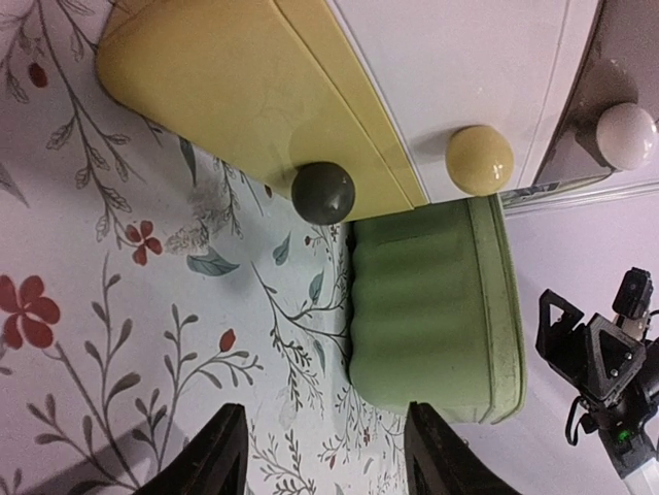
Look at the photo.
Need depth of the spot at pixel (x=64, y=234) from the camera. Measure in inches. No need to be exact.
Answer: Approx. 3 in
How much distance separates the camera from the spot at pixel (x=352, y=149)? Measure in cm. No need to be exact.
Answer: Approx. 14 cm
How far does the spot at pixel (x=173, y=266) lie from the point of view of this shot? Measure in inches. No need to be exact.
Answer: Approx. 5 in
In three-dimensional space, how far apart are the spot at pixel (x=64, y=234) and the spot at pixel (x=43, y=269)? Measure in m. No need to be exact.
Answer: Approx. 0.01 m
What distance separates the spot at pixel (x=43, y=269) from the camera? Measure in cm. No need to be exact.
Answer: Approx. 7 cm
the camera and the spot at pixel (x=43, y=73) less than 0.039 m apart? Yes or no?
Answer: No
